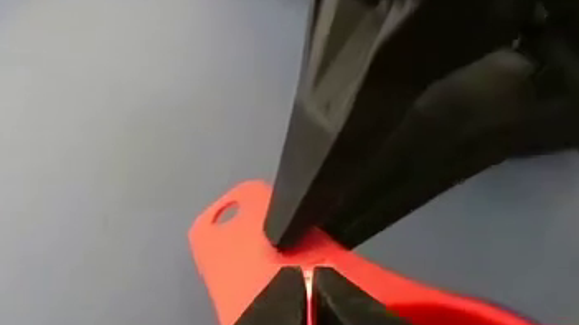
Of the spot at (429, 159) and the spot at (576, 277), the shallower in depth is the spot at (429, 159).
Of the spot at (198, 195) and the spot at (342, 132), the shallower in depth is the spot at (342, 132).
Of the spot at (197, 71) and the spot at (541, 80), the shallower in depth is the spot at (541, 80).
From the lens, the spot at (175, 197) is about 21 cm away.
